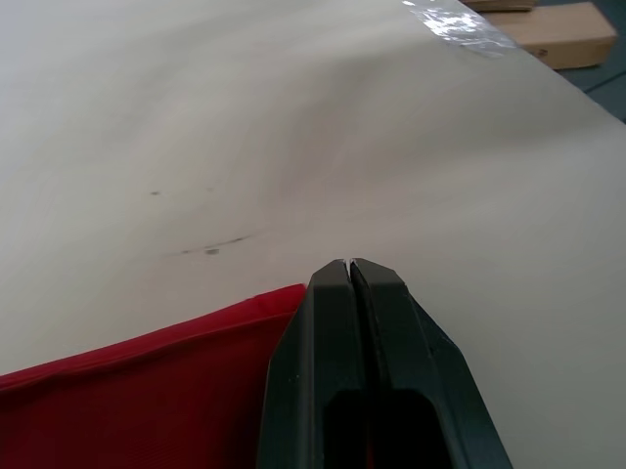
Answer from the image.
Prompt: Say how much deeper point (496, 48) sits than point (48, 373). Measure in inches. Roughly is fine.
Response: 3

Prompt: Give me the range from the camera to point (457, 193). Measure in inches. Roughly is fine.
Response: 5

Prompt: What distance is point (300, 314) from the camera at? Measure in inches. Roughly is fine.
Response: 3

Prompt: Camera-to-point (189, 344) range? Measure in inches. Roughly is fine.
Response: 4

Prompt: Does point (363, 315) or point (322, 109) sit farther from the camera?
Response: point (322, 109)

